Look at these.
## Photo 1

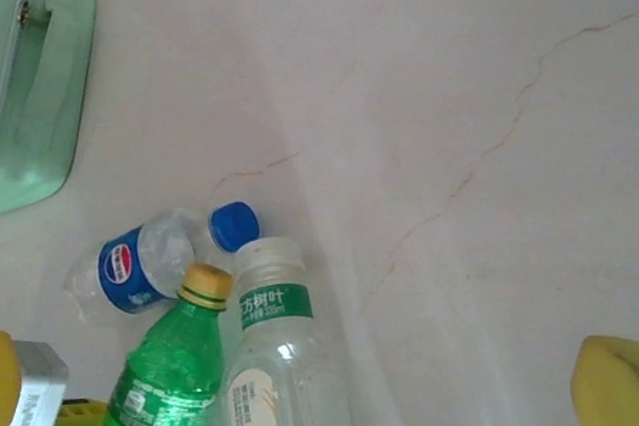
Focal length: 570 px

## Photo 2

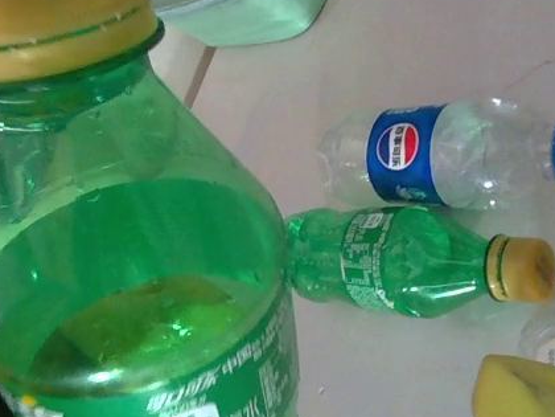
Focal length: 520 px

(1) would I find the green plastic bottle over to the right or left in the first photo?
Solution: left
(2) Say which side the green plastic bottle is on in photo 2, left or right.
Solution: right
